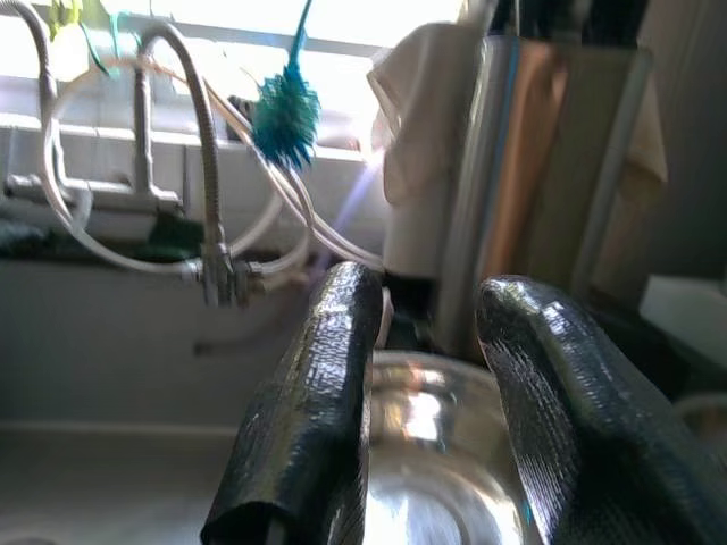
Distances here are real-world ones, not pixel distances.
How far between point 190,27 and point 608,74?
434mm

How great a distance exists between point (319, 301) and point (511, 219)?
26.3 centimetres

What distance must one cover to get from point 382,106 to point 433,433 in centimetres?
32.5

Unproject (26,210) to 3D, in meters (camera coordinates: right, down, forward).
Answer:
(-0.380, -0.062, 0.503)

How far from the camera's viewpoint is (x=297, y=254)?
16.89 inches

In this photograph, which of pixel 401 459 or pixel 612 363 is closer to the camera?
pixel 612 363

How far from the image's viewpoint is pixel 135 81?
46.2cm

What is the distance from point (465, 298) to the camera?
0.343m

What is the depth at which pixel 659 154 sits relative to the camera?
0.407m

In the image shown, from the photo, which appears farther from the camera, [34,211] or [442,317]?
[34,211]

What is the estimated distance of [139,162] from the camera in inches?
19.15

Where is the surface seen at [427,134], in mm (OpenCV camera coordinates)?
(54, -115, 397)

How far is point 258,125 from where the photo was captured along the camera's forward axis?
386 millimetres

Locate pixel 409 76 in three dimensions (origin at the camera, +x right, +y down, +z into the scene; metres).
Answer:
(0.038, -0.167, 0.399)

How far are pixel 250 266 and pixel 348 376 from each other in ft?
1.186

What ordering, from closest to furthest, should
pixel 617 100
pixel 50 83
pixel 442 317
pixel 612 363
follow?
pixel 612 363 < pixel 617 100 < pixel 442 317 < pixel 50 83

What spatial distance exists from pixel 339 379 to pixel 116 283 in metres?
0.526

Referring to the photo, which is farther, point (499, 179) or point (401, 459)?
point (499, 179)

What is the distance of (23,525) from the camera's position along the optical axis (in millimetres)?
443

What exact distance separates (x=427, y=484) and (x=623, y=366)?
0.612 feet

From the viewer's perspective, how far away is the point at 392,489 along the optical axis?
22.0 centimetres

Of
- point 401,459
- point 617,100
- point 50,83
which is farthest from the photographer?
point 50,83

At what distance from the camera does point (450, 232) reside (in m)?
0.351
